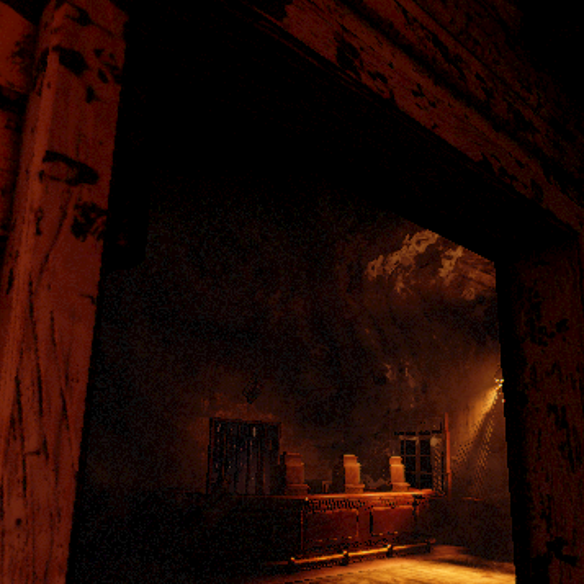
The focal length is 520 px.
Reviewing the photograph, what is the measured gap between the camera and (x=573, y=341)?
1693 millimetres

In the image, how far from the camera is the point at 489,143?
147cm

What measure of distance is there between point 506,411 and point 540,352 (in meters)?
0.24

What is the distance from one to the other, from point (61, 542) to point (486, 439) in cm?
984

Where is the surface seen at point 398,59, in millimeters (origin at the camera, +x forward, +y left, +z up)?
(1489, -292, 618)

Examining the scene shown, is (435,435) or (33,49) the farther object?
(435,435)

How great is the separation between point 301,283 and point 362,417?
17.6ft

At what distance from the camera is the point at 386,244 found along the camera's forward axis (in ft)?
20.3

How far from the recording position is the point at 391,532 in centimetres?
808

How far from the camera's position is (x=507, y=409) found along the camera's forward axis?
179 cm

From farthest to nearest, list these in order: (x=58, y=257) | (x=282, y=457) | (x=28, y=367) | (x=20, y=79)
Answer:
(x=282, y=457)
(x=20, y=79)
(x=58, y=257)
(x=28, y=367)

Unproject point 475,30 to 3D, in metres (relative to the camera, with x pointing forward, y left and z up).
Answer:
(1.82, -0.61, 0.85)

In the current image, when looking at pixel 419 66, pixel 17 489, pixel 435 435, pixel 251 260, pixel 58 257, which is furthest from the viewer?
pixel 435 435

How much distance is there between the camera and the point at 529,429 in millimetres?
1729

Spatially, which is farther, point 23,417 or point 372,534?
point 372,534

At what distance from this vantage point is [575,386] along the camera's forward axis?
65.0 inches

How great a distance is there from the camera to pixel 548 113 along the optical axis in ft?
6.94

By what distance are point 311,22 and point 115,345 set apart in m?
8.59

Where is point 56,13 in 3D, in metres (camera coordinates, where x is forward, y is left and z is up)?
(0.74, 0.31, 0.36)

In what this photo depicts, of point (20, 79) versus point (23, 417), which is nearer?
point (23, 417)

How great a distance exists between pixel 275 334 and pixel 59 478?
32.6 ft

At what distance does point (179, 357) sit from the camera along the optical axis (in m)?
9.66

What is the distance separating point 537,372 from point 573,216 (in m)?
0.53
